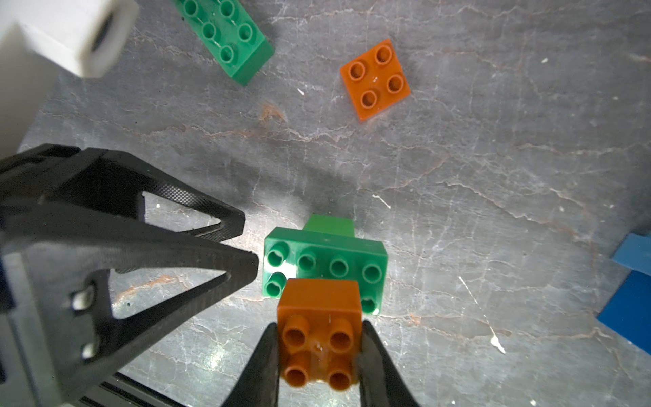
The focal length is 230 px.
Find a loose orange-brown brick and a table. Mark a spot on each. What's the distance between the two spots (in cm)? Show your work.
Loose orange-brown brick: pixel (375, 78), depth: about 13.3 cm
Table: pixel (494, 158), depth: about 15.0 cm
Difference in the image plane: about 9.2 cm
Depth difference = 15.0 - 13.3 = 1.7 cm
Distance = sqrt(difference in the image plane^2 + depth difference^2) = sqrt(9.2^2 + 1.7^2) = 9.4 cm
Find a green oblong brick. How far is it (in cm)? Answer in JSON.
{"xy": [226, 38], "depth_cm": 14.0}
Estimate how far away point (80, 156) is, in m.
0.109
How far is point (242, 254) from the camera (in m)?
0.111
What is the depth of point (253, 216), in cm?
17.8
